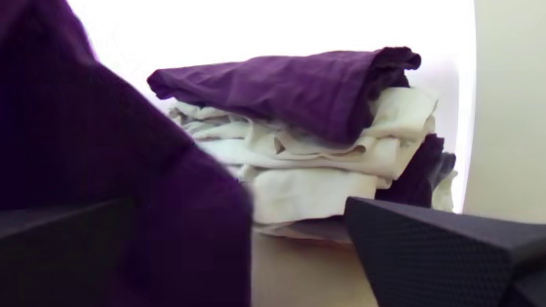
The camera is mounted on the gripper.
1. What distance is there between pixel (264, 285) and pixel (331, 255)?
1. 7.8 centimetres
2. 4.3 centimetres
1
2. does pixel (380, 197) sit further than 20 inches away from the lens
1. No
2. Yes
1
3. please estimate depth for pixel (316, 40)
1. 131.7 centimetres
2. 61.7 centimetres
2
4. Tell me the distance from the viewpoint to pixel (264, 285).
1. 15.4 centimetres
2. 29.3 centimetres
2
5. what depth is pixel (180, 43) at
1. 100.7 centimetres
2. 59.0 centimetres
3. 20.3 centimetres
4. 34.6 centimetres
2
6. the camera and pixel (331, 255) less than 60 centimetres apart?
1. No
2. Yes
2
